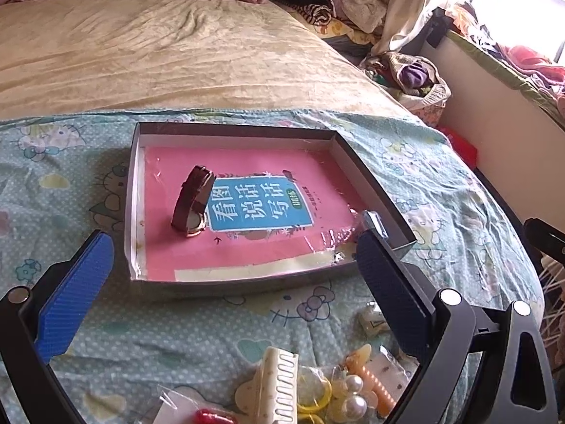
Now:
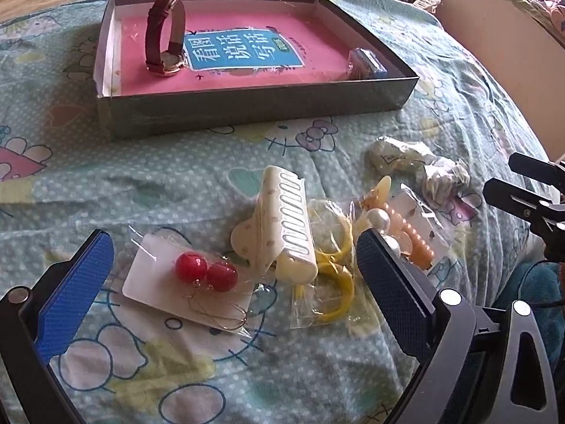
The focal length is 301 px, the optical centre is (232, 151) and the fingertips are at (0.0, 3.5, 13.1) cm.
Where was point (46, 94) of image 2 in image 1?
[74, 237]
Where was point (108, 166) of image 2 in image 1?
[138, 332]
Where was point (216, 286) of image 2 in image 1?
out of view
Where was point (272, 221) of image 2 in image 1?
[268, 398]
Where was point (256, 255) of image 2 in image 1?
[254, 410]
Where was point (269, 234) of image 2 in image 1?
[265, 408]
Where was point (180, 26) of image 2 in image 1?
[207, 194]
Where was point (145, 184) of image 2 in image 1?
[170, 352]
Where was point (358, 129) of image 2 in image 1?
[353, 293]
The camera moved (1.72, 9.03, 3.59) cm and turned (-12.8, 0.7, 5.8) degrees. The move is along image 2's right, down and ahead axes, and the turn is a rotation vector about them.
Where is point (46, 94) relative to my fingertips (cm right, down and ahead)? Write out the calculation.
Same point in image 1: (74, 237)
Lens distortion: too large to triangulate
Depth ~ 22.6 cm
Right of the camera ~ -16.5 cm
Down from the camera ~ -5.1 cm
Offset = (right, down, depth) - fingertips = (-16.5, -5.1, 22.6) - (0.0, 3.5, 13.1) = (-16.5, -8.6, 9.5) cm
If I closed now, would that point be between the fingertips? no
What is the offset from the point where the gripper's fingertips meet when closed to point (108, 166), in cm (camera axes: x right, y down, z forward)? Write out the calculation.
Same point in image 1: (138, 332)
Lens distortion: too large to triangulate
Depth ~ 18.5 cm
Right of the camera ~ -8.1 cm
Down from the camera ~ 1.0 cm
Offset = (right, down, depth) - fingertips = (-8.1, 1.0, 18.5) - (0.0, 3.5, 13.1) = (-8.1, -2.5, 5.4) cm
If I closed now, would that point be between the fingertips? no
